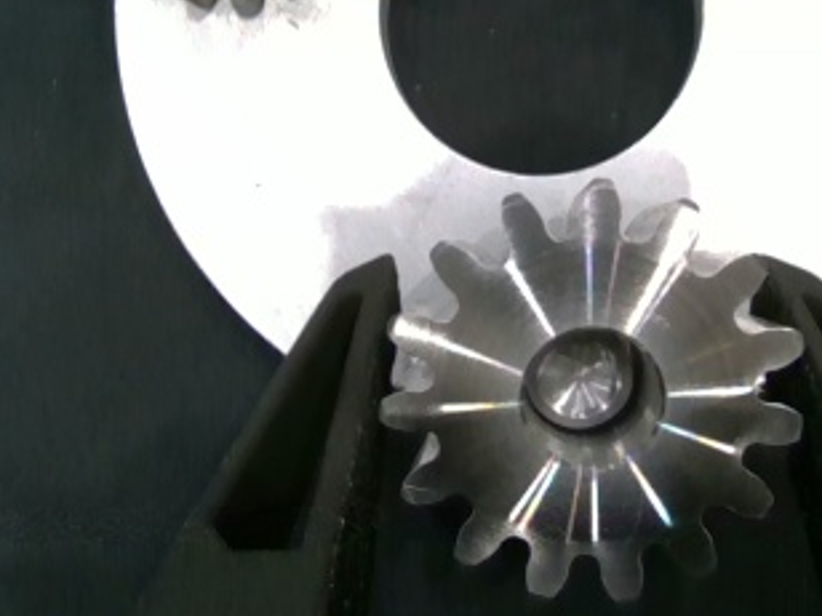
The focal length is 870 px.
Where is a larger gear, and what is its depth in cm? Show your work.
Pixel: (580, 393)
Opposite edges: (581, 556), (607, 183)
Apparent size = √((607 − 581)² + (556 − 183)²) = 374 px
Real size ≈ 4.4 cm
Depth = focal length × real size / apparent size = 870 × 4.4 / 374 = 10.2 cm
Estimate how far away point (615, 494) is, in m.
0.099
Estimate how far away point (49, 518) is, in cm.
15.6
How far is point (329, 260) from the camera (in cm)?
13.5
